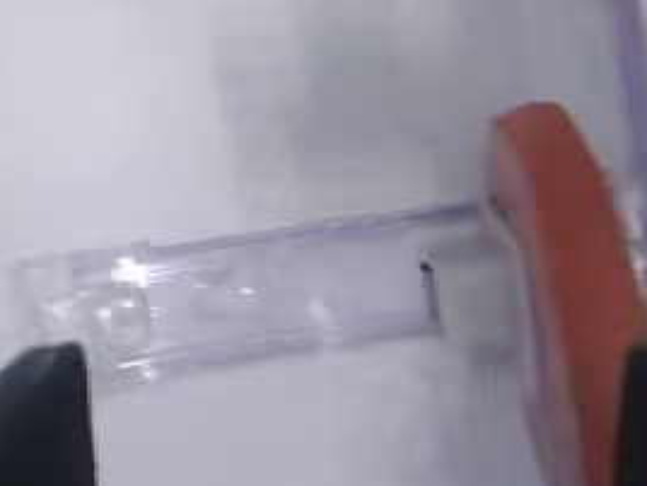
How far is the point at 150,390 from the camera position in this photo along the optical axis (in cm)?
32.7

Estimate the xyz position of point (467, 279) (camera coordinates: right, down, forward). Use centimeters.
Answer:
(3.3, 0.8, 27.7)

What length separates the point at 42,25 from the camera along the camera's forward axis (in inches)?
11.94

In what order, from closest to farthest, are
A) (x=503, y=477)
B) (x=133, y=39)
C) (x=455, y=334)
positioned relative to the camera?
1. (x=455, y=334)
2. (x=133, y=39)
3. (x=503, y=477)

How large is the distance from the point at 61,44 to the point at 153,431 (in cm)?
10.7

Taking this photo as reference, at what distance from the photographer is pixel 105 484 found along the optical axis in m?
0.333

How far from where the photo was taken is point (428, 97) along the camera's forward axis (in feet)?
1.015

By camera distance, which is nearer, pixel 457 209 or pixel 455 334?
pixel 455 334

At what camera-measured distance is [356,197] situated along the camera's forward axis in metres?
0.315

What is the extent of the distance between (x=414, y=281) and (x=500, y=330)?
0.156 ft

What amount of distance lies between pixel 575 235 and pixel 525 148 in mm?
24

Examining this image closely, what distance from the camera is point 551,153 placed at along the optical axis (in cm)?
23.6

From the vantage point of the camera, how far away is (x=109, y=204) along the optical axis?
31.5 cm

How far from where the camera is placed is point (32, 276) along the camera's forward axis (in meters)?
0.319

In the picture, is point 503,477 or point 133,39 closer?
point 133,39

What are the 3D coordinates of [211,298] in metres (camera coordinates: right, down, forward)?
(-0.030, 0.015, 0.321)

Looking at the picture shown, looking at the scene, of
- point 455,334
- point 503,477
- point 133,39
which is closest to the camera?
point 455,334

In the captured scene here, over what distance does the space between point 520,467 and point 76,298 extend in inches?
5.11

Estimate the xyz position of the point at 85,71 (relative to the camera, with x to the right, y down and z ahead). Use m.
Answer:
(-0.062, -0.045, 0.306)

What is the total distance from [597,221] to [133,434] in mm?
157

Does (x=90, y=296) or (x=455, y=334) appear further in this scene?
(x=90, y=296)

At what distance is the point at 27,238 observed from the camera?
0.317 m

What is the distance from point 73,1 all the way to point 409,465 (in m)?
0.154
